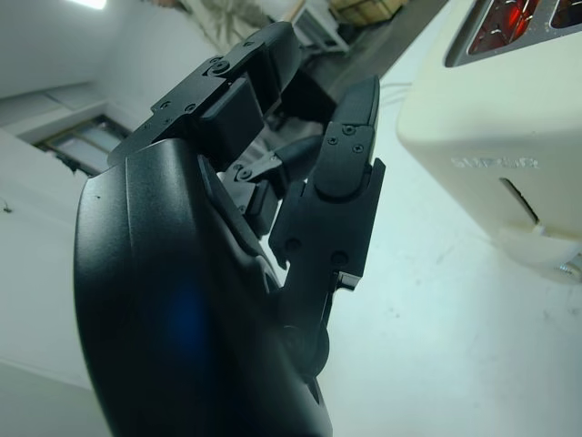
Which is closer: the toaster @ [496, 137], the spot at [38, 126]? Answer in JSON.
Answer:
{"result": "toaster @ [496, 137]"}
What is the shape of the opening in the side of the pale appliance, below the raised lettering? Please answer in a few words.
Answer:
A narrow, straight slot
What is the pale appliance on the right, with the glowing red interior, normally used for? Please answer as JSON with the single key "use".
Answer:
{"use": "toasting bread"}
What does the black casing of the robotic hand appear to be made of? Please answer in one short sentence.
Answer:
It appears to be made of plastic.
I need the actual distance from the spot at [38, 126] to the toaster @ [496, 137], not the on-screen one. (in millimeters) Roughly is fine. Answer in JSON.
Answer:
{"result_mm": 3896}
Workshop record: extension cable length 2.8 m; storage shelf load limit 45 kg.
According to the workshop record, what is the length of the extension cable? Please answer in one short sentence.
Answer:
The extension cable is 2.8 m long.
